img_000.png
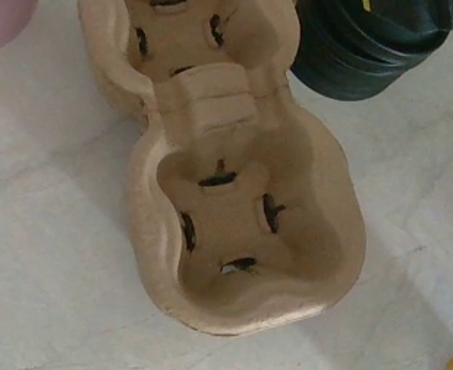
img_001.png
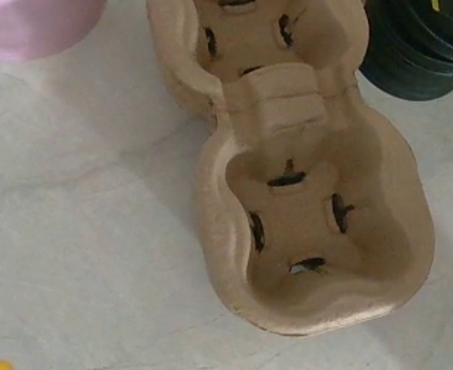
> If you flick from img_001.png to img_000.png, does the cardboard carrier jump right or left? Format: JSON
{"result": "left"}
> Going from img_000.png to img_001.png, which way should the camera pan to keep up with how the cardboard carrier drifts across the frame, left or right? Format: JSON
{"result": "right"}
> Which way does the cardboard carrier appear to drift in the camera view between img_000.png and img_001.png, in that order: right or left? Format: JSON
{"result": "right"}
